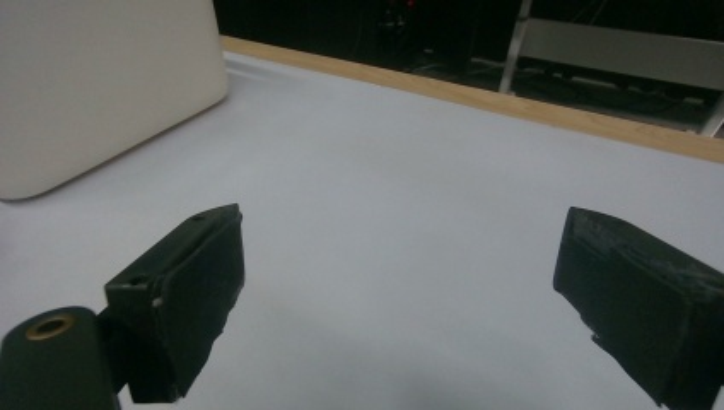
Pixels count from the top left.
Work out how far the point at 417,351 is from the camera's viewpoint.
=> It's 211 millimeters away.
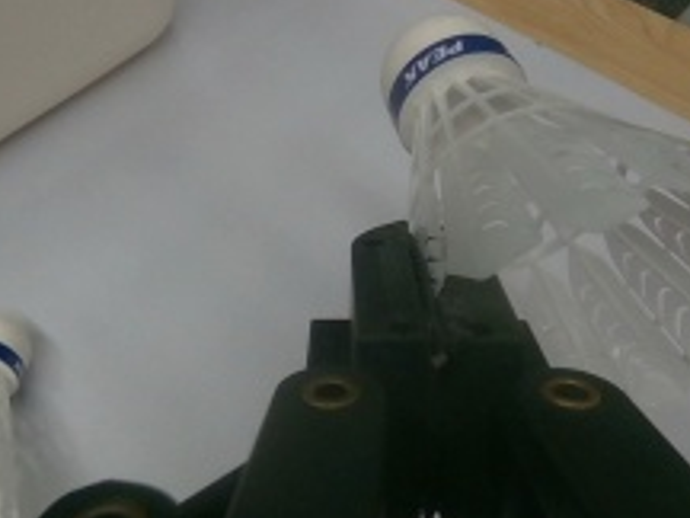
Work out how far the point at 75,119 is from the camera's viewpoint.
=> It's 307 millimeters away.
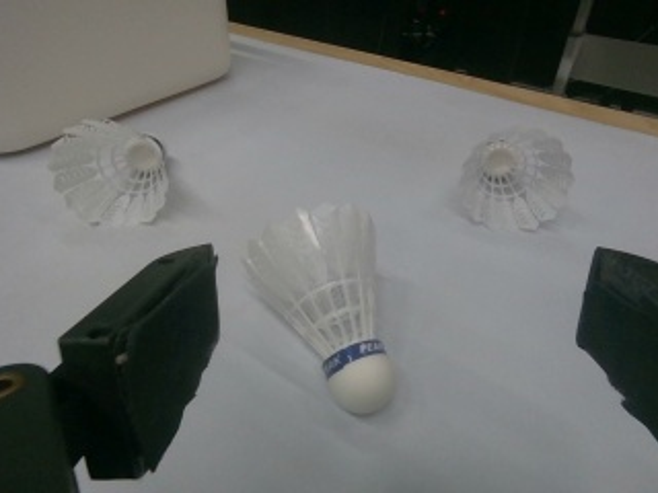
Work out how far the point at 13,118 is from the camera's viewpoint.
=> It's 319 millimeters away.
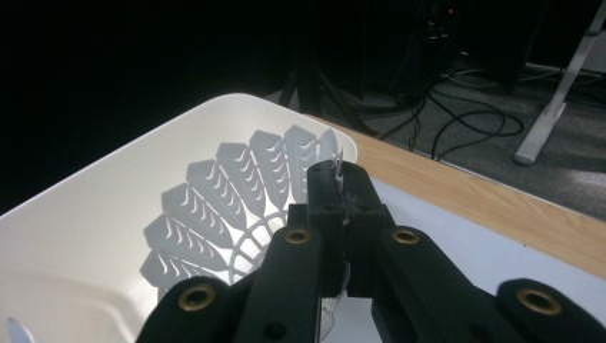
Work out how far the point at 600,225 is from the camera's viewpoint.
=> It's 352 millimeters away.
